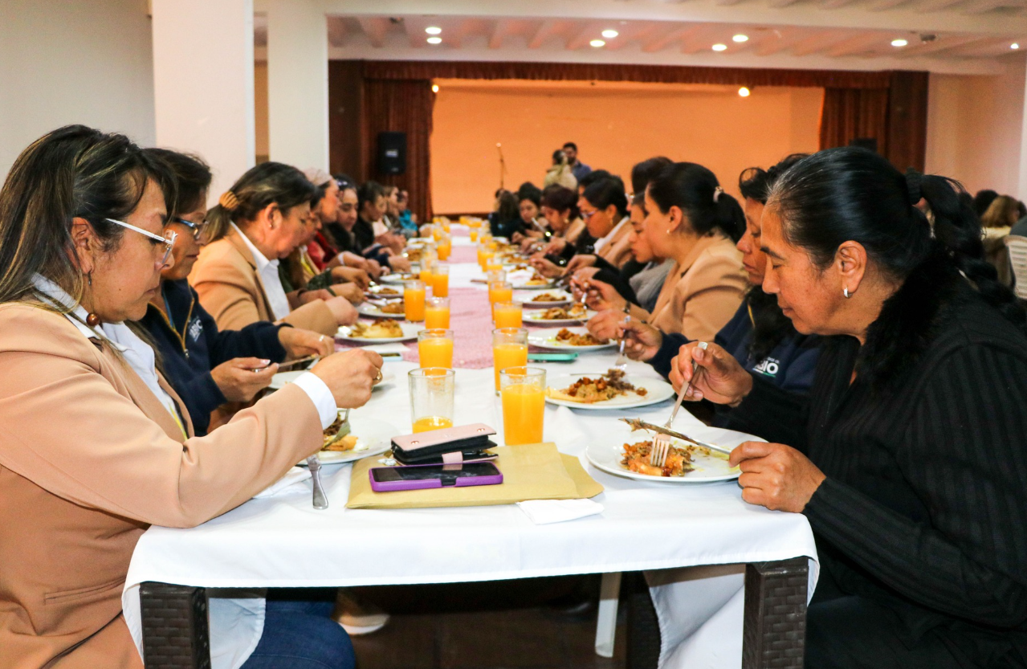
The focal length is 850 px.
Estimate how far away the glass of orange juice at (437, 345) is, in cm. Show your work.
Opposite edges: (435, 328), (435, 367)
Real size across the view ≈ 9.3 cm
Apparent size = 367 − 328 = 39 px
Depth = focal length × real size ÷ apparent size = 850 × 9.3 ÷ 39 = 202.7 cm
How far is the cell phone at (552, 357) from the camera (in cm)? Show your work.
Opposite edges: (527, 357), (577, 357)
Real size across the view ≈ 13.3 cm
Apparent size = 577 − 527 = 50 px
Depth = focal length × real size ÷ apparent size = 850 × 13.3 ÷ 50 = 226.1 cm
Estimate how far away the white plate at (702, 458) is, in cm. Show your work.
Opposite edges: (594, 441), (761, 440)
Real size across the view ≈ 27.2 cm
Apparent size = √((761 − 594)² + (441 − 440)²) = 167 px
Depth = focal length × real size ÷ apparent size = 850 × 27.2 ÷ 167 = 138.4 cm
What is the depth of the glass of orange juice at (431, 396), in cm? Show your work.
Opposite edges: (431, 367), (431, 430)
Real size across the view ≈ 11.4 cm
Apparent size = 430 − 367 = 63 px
Depth = focal length × real size ÷ apparent size = 850 × 11.4 ÷ 63 = 153.8 cm
